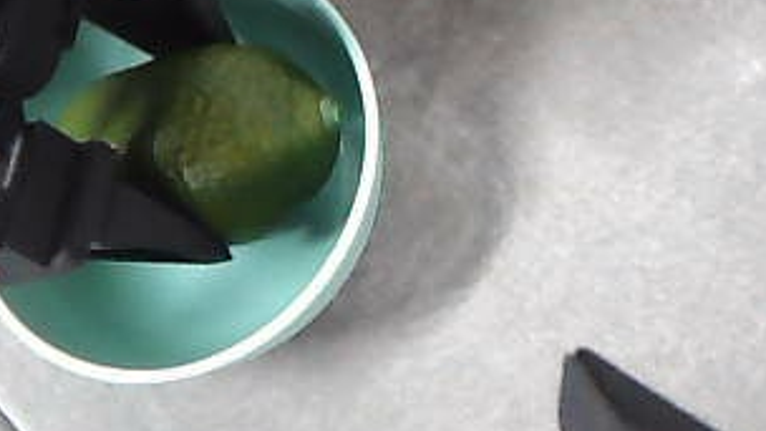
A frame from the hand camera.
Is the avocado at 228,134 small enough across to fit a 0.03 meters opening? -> No.
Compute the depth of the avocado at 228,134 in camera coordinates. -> Approx. 27.7 centimeters.
